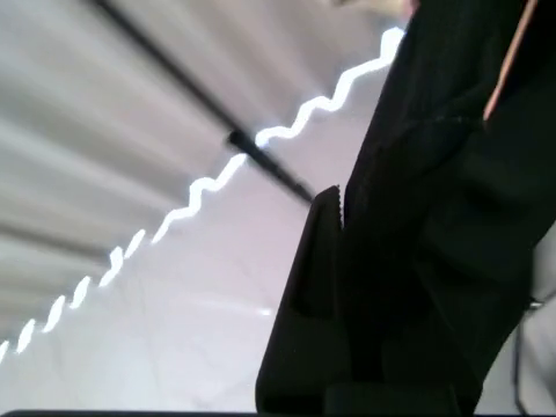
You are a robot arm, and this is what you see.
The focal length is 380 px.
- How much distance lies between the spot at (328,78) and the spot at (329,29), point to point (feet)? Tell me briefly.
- Roughly 0.6 feet.
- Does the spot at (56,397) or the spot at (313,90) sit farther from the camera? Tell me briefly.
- The spot at (56,397) is further.
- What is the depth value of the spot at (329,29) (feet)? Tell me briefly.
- 3.8 feet or so.
